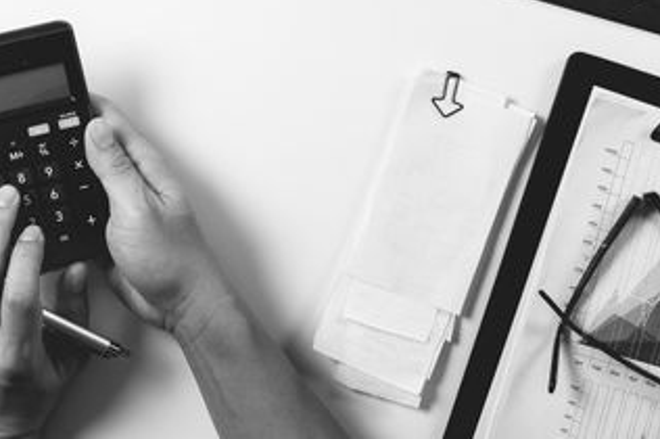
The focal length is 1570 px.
(1) The stack of paper near (420,237), length end to end (centimetres)? No need to be exact. Number only.
Solution: 20
(2) How wide does the hand have to open to take the stack of paper near (420,237) (centimetres)? No need to be exact. Number only.
Solution: 8
(3) At what distance from the camera does the pen near (46,316) appear (centimetres)? No need to be exact. Number only.
Solution: 96
